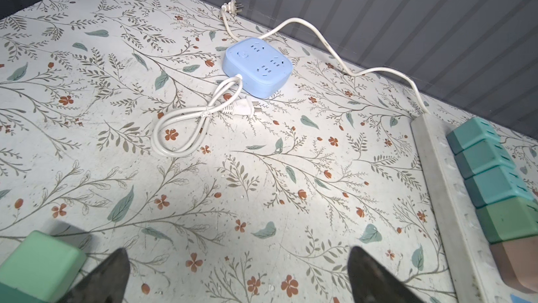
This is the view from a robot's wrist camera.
How much approach distance remains between the fingertips and the white power strip seen at (443, 176), in cm? A rough figure will do. Answer: Close to 19 cm.
What left-right and up-down translation of the end effector aligns it with the pale blue socket block seen at (258, 70), leaving depth alone, in cm? A rough figure will do. Answer: Move 4 cm right and 2 cm up.
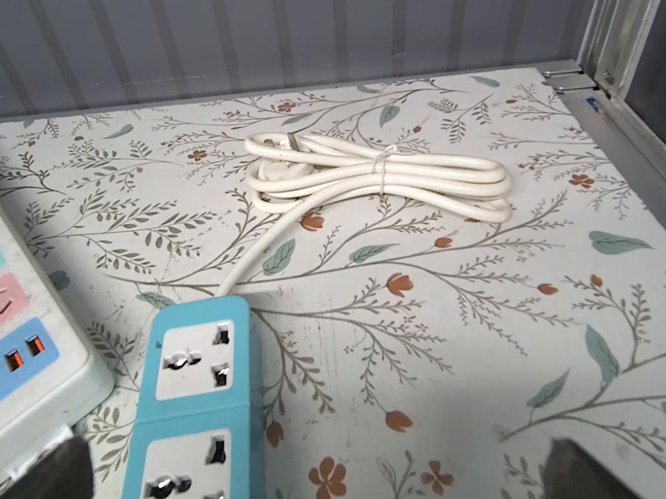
How much approach distance remains between the fingertips and the teal power strip seen at (196, 442), in cm? A rough figure will do. Answer: Close to 6 cm.
